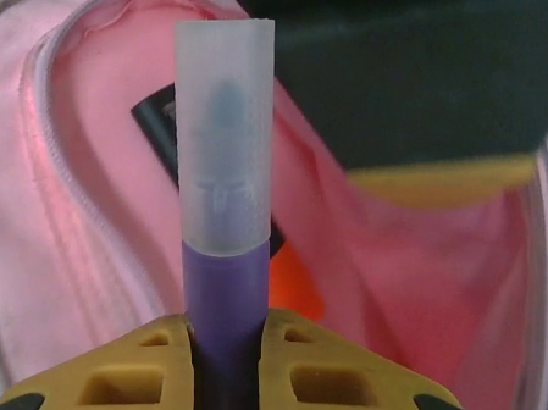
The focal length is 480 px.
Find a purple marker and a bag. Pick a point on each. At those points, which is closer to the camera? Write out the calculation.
Purple marker: at (223, 57), depth ≈ 6.6 cm
Bag: at (10, 222), depth ≈ 14.6 cm
Comparison: 6.6 < 14.6
Closer to the camera: purple marker
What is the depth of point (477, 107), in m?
0.088
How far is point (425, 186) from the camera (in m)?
0.102
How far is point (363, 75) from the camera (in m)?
0.090
